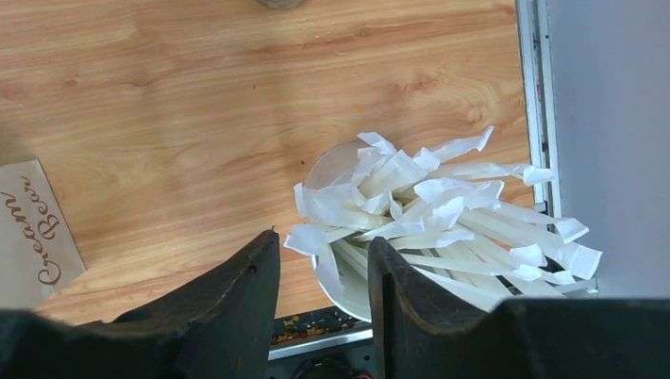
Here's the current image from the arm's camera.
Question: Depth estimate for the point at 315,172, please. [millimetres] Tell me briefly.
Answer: The camera sees the point at 315,172 at a depth of 376 mm.

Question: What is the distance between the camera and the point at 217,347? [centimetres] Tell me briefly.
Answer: The camera sees the point at 217,347 at a depth of 7.6 cm.

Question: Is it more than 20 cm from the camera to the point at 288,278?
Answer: yep

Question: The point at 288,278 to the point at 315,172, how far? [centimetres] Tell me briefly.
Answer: The point at 288,278 and the point at 315,172 are 11.3 cm apart.

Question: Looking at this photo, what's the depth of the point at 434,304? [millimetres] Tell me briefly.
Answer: The point at 434,304 is at a depth of 80 mm.

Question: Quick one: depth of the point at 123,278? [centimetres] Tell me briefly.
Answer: The range from the camera to the point at 123,278 is 39.0 cm.

